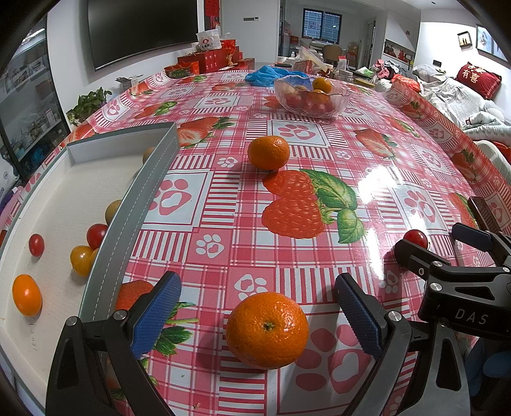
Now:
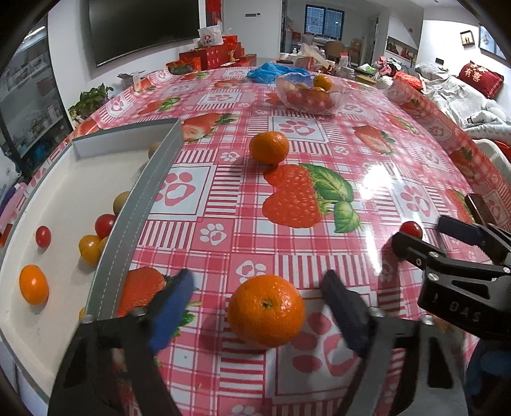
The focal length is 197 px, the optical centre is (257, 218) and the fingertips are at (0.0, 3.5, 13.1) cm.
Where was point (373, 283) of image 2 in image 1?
[378, 295]
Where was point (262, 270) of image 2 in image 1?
[262, 284]
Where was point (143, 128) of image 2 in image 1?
[139, 132]
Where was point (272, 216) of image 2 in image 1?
[273, 226]
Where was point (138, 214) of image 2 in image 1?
[130, 223]
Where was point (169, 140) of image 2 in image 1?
[164, 144]
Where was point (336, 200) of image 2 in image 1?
[339, 208]
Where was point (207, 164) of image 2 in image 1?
[203, 170]
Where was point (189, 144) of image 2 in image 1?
[185, 149]
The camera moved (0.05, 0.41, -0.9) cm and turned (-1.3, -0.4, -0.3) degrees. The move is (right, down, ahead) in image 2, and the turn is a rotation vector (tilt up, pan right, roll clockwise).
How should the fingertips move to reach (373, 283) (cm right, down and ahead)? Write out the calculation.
Match in image 1: (378, 295)
Lens distortion: too large to triangulate
Depth: about 11.8 cm
Right of the camera: about 8.3 cm
Down from the camera: about 4.6 cm
Offset = (right, down, depth) - fingertips = (8.3, 4.6, 11.8) - (0.0, 3.5, 13.1) = (8.3, 1.1, -1.3) cm
Between the fingers? no
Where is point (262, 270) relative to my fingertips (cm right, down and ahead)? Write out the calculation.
Match in image 1: (262, 284)
Lens distortion: small
With the camera's turn undone = (262, 284) rotated by (1.3, 0.4, 0.3) degrees = (263, 279)
Disparity in y = 279 - 270 = 9 px, too small to triangulate
Depth: about 12.6 cm
Right of the camera = (x - centre x) * depth / focal length = (262 - 257) * 12.6 / 197 = 0.3 cm
Down from the camera = (y - centre y) * depth / focal length = (270 - 218) * 12.6 / 197 = 3.3 cm
Offset = (right, down, depth) - fingertips = (0.3, 3.3, 12.6) - (0.0, 3.5, 13.1) = (0.3, -0.2, -0.5) cm
Between the fingers? yes
